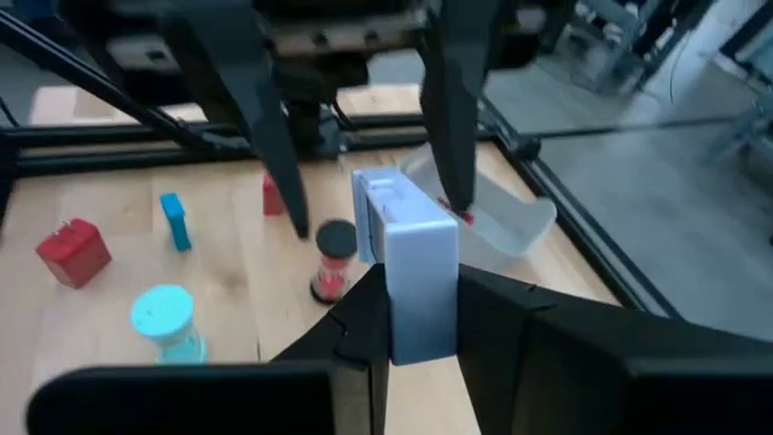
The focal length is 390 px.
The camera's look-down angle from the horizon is 47°.
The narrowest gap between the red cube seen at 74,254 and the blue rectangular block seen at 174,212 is 6.1 centimeters.
